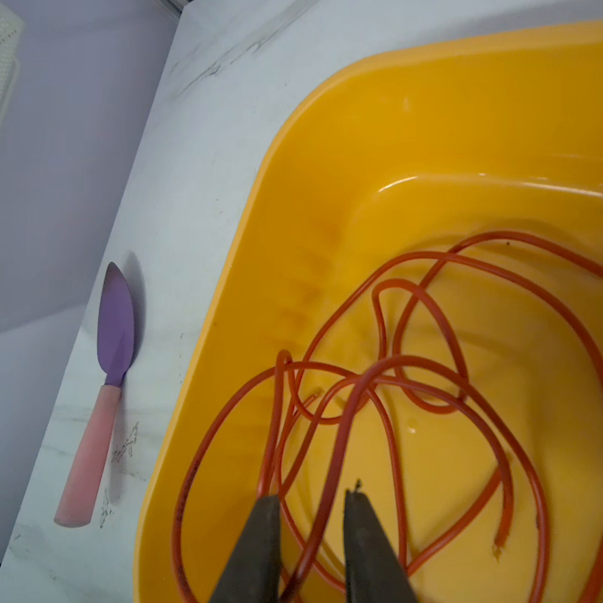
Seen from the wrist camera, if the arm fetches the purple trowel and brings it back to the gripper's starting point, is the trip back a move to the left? no
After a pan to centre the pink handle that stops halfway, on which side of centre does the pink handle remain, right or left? left
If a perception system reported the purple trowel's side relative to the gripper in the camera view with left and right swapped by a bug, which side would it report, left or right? right
